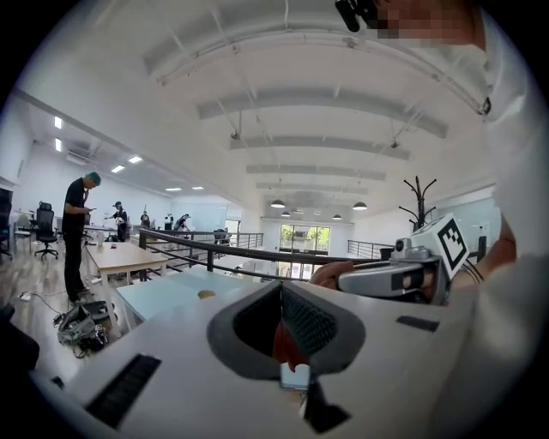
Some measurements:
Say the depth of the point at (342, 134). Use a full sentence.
The camera sees the point at (342, 134) at a depth of 278.3 centimetres.

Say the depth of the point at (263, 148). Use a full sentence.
The camera sees the point at (263, 148) at a depth of 372.2 centimetres.

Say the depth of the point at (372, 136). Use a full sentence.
The camera sees the point at (372, 136) at a depth of 256.2 centimetres.

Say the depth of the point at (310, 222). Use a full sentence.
The camera sees the point at (310, 222) at a depth of 703.3 centimetres.

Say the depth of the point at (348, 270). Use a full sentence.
The camera sees the point at (348, 270) at a depth of 14.9 centimetres.

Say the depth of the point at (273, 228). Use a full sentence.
The camera sees the point at (273, 228) at a depth of 742.5 centimetres.

